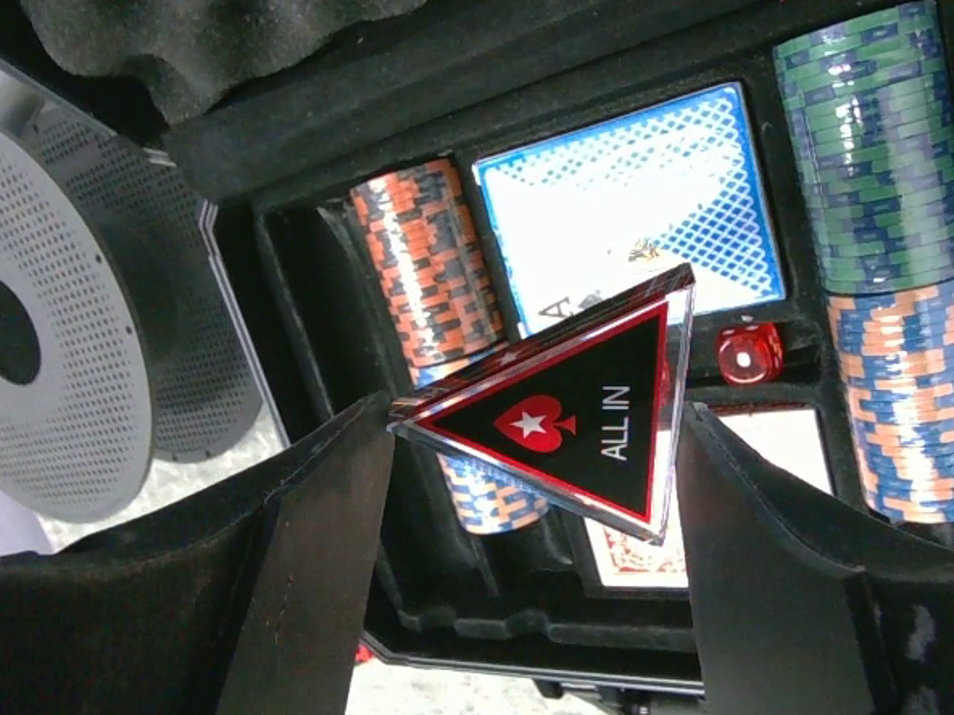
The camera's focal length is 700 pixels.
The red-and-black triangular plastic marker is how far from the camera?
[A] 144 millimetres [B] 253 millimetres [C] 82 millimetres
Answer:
A
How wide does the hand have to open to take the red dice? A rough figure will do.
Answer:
20 millimetres
